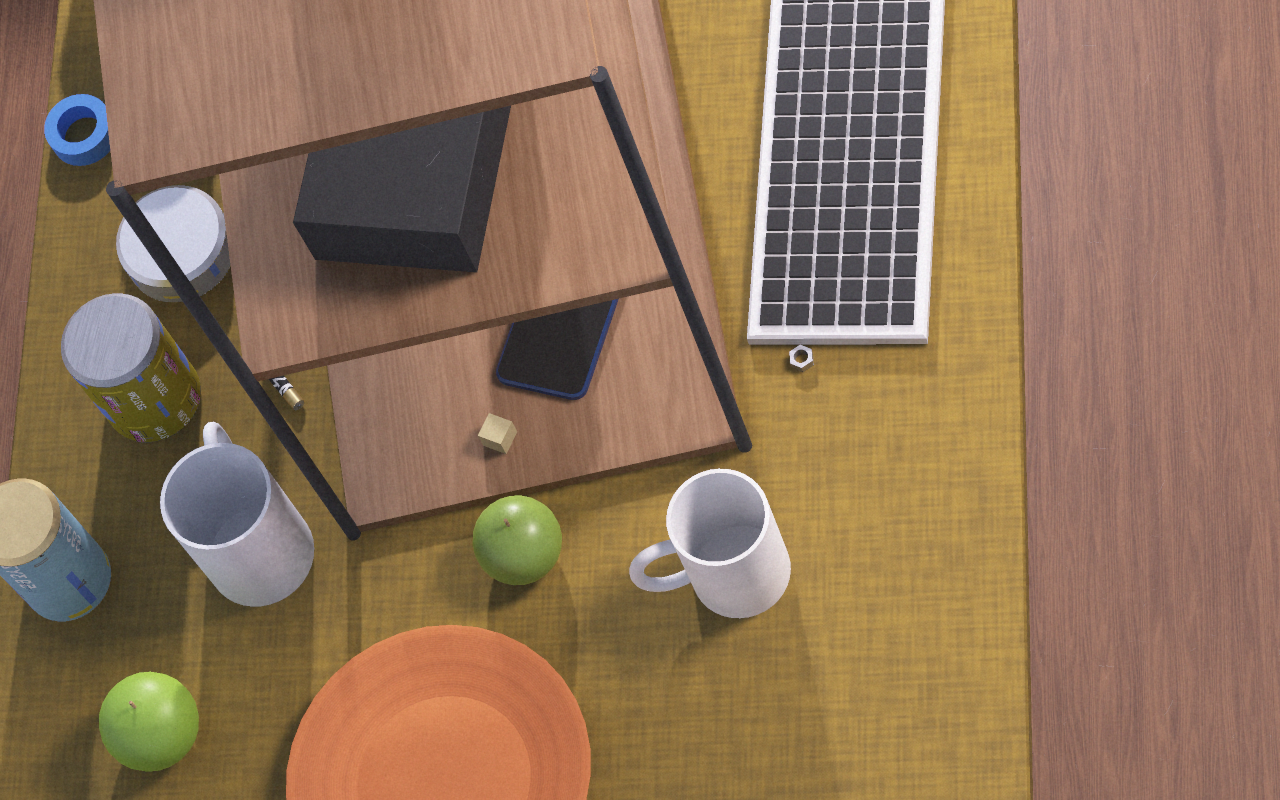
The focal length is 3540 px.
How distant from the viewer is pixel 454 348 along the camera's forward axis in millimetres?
2593

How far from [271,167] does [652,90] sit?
1.280 feet

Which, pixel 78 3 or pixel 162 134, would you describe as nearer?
pixel 162 134

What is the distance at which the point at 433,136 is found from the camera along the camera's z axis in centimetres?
228.6

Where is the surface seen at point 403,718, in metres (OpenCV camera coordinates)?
(-0.167, 0.224, 2.492)

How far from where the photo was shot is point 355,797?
2.474 metres

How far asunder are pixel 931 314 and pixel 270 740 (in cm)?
56.2

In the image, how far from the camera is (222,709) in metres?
2.524

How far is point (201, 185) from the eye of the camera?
8.861ft

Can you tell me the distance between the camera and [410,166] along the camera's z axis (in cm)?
228.0

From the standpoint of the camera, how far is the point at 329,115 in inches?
80.89

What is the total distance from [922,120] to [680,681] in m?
0.456

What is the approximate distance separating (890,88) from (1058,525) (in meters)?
0.957

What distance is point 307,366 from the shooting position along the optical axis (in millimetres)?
2308

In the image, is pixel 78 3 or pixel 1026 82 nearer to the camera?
pixel 78 3

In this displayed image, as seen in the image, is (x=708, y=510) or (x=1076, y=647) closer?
(x=708, y=510)

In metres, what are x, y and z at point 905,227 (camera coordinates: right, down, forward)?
(0.192, -0.125, 2.561)
